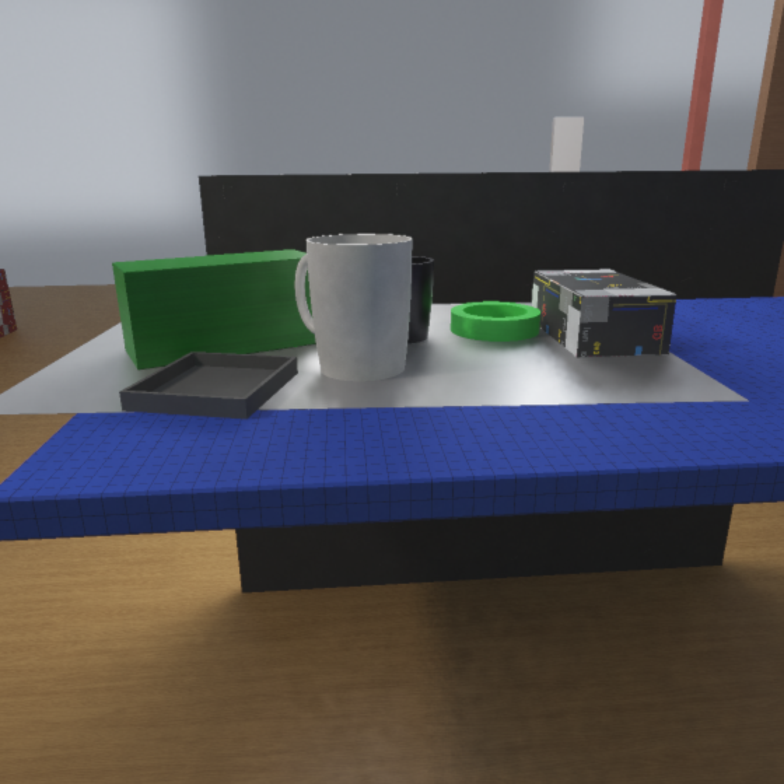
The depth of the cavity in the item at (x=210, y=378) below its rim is 1.3 cm.
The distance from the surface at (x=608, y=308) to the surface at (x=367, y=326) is 24.8 cm.
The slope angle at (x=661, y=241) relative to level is 90 deg.
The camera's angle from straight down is 71 deg.
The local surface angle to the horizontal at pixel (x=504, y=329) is 90 deg.
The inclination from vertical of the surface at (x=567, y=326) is 0 deg.
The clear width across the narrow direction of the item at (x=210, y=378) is 10.0 cm.
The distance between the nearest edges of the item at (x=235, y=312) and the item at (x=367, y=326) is 2.3 cm.
